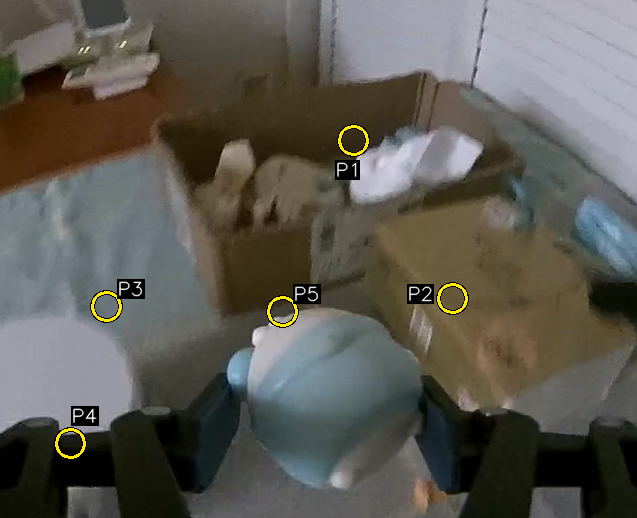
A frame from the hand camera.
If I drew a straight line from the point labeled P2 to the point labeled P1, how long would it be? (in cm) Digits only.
21.6

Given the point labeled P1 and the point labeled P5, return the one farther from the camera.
point labeled P1

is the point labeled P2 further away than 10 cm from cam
Yep.

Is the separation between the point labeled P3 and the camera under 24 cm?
Nope.

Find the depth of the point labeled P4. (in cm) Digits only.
9.0

